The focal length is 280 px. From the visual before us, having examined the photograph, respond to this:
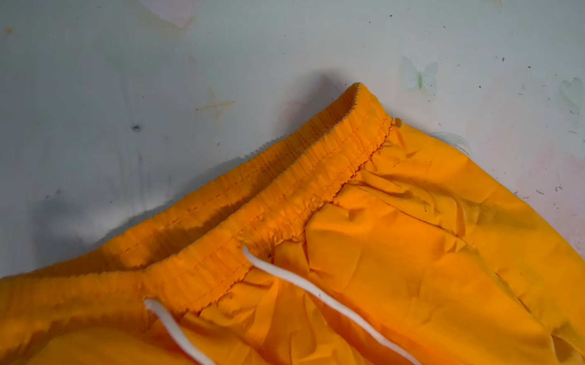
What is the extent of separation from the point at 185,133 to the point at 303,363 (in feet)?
0.613

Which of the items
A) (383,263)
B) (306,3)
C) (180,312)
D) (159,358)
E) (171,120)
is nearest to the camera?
(159,358)

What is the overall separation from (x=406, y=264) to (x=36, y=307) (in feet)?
0.789

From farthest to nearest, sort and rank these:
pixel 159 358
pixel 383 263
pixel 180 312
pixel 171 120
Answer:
pixel 171 120
pixel 383 263
pixel 180 312
pixel 159 358

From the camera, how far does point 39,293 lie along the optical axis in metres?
0.161

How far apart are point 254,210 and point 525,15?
375 millimetres

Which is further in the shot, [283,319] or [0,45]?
[0,45]

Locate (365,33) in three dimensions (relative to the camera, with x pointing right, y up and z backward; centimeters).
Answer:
(7.3, 13.3, -28.4)

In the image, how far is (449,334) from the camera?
0.200 m

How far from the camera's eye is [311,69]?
26.7 cm

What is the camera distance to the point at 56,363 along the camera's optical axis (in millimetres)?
146

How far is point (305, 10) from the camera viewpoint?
27.9 centimetres

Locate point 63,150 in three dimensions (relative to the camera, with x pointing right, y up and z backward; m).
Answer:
(-0.161, 0.019, -0.223)

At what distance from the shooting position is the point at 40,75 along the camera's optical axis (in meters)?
0.234

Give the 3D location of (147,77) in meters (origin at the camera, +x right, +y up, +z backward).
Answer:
(-0.111, 0.075, -0.244)

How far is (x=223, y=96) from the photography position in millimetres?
249

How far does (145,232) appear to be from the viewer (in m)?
0.211

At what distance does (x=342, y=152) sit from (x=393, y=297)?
11.6 centimetres

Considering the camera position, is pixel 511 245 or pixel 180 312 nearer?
pixel 180 312

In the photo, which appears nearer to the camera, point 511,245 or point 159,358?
point 159,358

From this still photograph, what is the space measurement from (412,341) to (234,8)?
303 mm

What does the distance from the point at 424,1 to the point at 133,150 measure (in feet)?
1.013

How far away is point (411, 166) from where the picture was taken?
241 mm
